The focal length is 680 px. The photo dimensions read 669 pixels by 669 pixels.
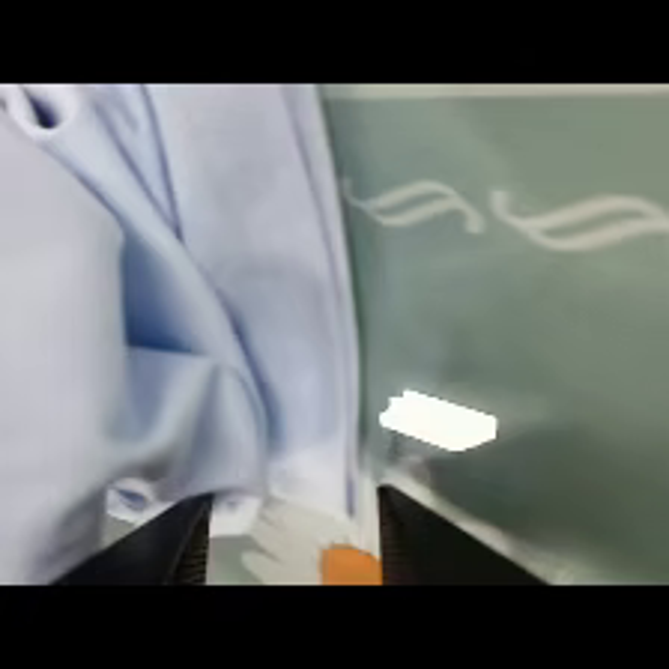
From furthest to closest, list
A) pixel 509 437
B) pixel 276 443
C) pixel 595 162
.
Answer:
1. pixel 276 443
2. pixel 509 437
3. pixel 595 162

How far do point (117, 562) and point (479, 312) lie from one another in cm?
8.9

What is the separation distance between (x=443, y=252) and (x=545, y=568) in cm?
7.5

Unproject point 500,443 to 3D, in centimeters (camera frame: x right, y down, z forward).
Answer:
(4.5, 1.6, 14.8)

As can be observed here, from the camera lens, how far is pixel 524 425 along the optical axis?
14.2 centimetres

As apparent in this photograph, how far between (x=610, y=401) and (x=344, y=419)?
70 mm

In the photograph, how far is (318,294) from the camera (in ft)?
0.546

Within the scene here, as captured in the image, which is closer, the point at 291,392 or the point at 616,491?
the point at 616,491

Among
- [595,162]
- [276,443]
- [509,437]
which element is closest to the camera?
[595,162]

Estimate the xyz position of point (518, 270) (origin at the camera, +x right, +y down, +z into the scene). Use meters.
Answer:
(0.043, -0.019, 0.128)

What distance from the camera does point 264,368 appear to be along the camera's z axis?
186 millimetres

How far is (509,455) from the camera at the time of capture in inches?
5.82

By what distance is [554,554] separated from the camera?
0.492 ft

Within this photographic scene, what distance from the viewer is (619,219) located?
0.365 ft

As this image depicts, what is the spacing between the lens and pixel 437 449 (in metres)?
0.163

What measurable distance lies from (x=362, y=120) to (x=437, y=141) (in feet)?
0.060

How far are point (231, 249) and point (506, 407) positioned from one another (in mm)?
77

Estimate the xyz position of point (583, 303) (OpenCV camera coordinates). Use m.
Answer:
(0.052, -0.012, 0.121)

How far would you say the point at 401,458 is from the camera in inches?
6.85

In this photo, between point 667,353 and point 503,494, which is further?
point 503,494

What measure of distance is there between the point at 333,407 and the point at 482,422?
0.142ft

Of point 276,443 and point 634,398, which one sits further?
point 276,443

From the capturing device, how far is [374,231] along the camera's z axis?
150 millimetres
